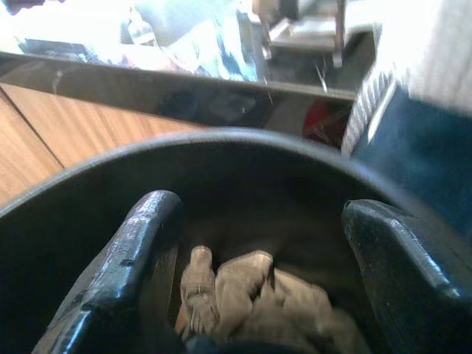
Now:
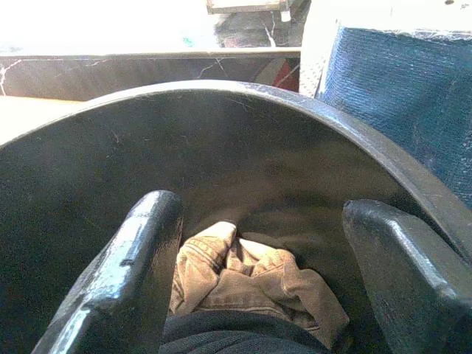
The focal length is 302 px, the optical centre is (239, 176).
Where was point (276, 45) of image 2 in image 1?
[326, 86]
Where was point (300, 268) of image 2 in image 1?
[333, 307]
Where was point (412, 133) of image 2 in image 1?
[458, 198]
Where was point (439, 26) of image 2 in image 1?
out of view
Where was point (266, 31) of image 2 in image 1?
[316, 70]
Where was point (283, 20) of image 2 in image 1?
[333, 61]
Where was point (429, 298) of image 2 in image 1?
on the gripper
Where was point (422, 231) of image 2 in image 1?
on the gripper
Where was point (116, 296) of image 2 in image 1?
on the gripper
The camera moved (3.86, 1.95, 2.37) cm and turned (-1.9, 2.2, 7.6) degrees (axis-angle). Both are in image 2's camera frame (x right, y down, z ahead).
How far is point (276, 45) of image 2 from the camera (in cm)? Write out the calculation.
Match in image 1: (326, 86)
Lens distortion: small
Corrected for the turn = (326, 86) rotated by (1.9, -2.2, -7.6) degrees = (301, 66)
Parallax in x = 301 - 276 = 25 px
Pixels from centre = 301 - 239 = 62 px
Depth = (focal length * move right - pixels from centre * move ahead) / parallax = (302 * 3.86 - 62 * 2.37) / 25 = (1165.72 - 146.94) / 25 = 1018.78 / 25 = 40.8 cm
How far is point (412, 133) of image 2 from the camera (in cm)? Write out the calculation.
Match in image 1: (458, 198)
Lens distortion: small
Corrected for the turn = (458, 198) rotated by (1.9, -2.2, -7.6) degrees = (441, 160)
Parallax in x = 441 - 412 = 29 px
Pixels from centre = 441 - 239 = 202 px
Depth = (focal length * move right - pixels from centre * move ahead) / parallax = (302 * 3.86 - 202 * 2.37) / 29 = (1165.72 - 478.74) / 29 = 686.98 / 29 = 23.7 cm
